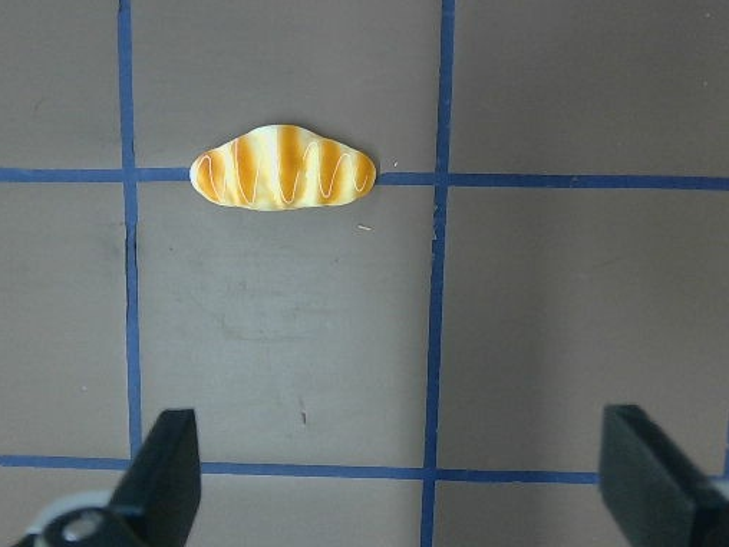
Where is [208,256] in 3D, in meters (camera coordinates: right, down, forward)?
(-0.119, -0.013, 0.510)

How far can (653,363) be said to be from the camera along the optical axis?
519 millimetres

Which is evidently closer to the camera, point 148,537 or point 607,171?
point 148,537

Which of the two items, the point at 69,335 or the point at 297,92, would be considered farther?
the point at 69,335

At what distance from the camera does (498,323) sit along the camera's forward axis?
0.52m

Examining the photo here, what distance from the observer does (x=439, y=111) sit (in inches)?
19.24

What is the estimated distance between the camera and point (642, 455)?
0.12 m

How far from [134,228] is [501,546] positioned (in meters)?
0.38

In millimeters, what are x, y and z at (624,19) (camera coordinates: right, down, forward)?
(185, -181, 476)

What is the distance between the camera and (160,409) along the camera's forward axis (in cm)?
53.1

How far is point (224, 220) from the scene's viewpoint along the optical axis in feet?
1.66

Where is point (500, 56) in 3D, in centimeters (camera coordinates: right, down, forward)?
(9.7, -15.6, 48.1)

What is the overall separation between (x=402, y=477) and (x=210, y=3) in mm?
389

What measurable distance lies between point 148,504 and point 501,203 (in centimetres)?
42.3

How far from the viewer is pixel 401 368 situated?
1.715ft

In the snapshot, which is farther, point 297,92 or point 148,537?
point 297,92

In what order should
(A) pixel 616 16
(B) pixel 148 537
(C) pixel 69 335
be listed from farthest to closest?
(C) pixel 69 335 > (A) pixel 616 16 > (B) pixel 148 537

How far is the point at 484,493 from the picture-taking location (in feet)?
1.77

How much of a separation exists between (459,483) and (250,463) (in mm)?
167

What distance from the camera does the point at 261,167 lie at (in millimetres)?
468

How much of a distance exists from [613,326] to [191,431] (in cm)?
44.0

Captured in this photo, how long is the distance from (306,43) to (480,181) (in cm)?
16.2

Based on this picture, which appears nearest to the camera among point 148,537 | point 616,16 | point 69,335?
point 148,537
